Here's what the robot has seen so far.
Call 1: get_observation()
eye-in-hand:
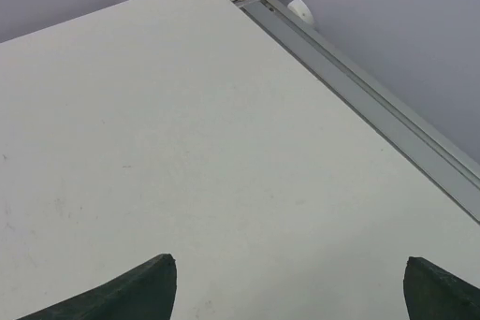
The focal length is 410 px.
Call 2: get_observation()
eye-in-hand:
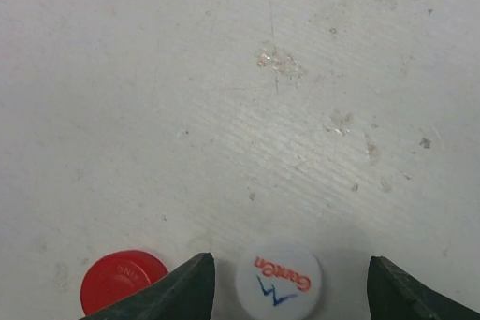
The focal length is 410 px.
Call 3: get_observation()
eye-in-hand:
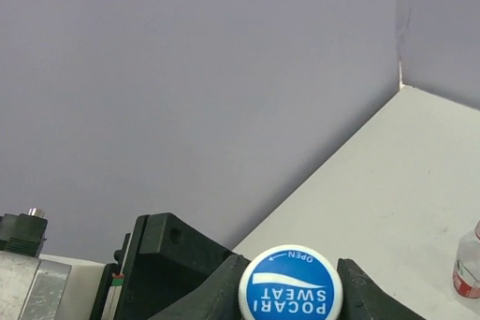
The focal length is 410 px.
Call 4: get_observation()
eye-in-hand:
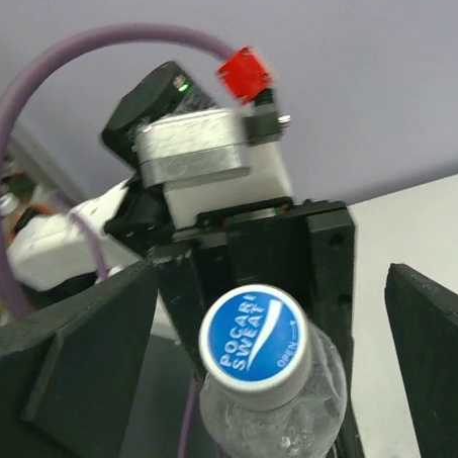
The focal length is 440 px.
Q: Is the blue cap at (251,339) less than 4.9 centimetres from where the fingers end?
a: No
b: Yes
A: b: Yes
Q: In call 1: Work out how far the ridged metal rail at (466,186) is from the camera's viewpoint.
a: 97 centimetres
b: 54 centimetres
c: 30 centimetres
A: c: 30 centimetres
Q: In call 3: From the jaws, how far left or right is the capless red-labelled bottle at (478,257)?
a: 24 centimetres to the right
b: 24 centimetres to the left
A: a: 24 centimetres to the right
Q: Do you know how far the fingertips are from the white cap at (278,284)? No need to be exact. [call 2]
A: 1 centimetre.
